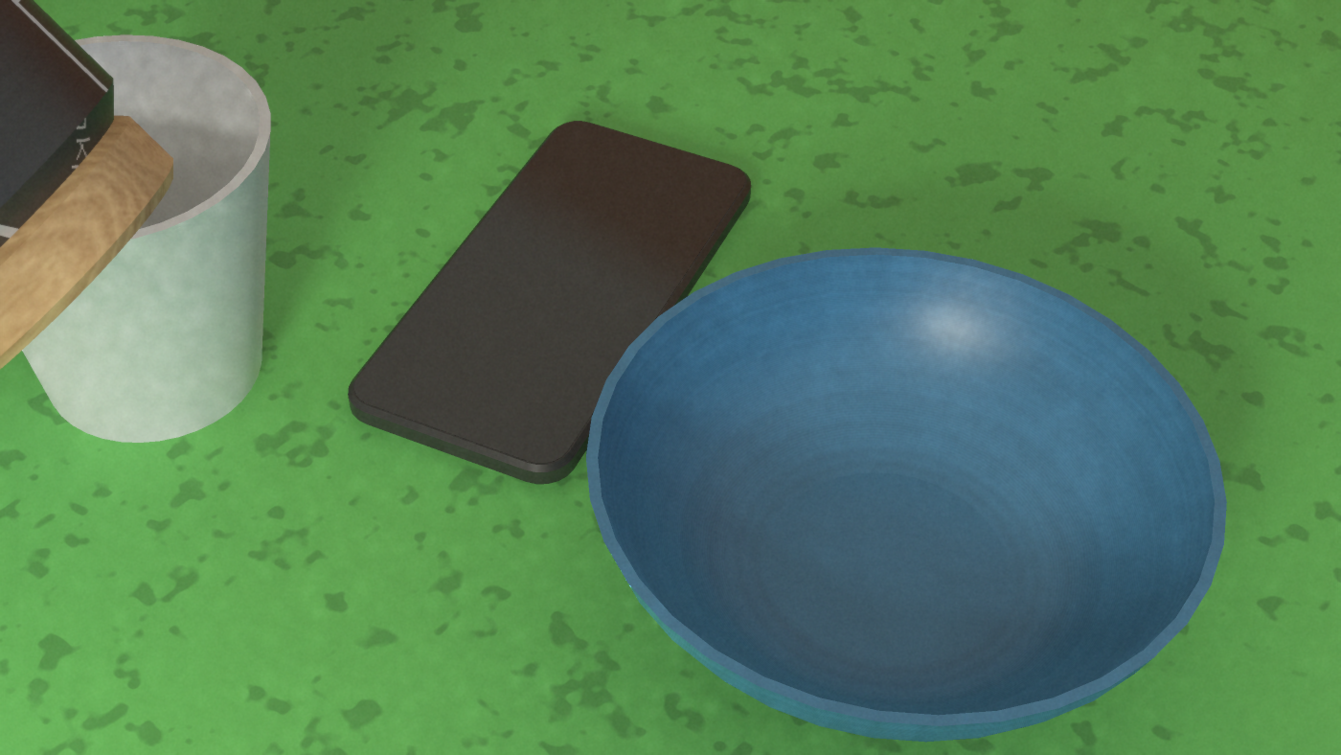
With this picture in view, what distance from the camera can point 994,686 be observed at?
48.7 cm

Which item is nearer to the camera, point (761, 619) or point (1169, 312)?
point (761, 619)

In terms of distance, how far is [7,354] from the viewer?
1.091 feet

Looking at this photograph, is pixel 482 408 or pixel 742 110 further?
pixel 742 110

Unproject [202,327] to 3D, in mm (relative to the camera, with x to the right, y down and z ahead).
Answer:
(-127, -14, 522)

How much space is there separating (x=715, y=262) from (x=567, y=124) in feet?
0.253

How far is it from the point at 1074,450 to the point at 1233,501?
0.051 meters

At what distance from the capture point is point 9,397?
1.843 feet

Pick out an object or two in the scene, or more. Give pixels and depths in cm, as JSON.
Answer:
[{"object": "bowl", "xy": [905, 491], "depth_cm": 53.8}]

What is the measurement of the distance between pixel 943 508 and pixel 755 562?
0.057 m

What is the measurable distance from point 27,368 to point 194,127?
0.090 meters

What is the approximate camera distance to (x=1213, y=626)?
0.513m

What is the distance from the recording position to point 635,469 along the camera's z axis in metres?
0.511

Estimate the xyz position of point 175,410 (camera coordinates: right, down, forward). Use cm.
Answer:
(-14.0, 0.9, 54.2)

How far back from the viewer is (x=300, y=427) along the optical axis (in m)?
0.556

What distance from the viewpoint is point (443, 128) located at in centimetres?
65.5

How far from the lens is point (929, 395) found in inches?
21.72

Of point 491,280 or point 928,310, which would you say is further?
point 491,280
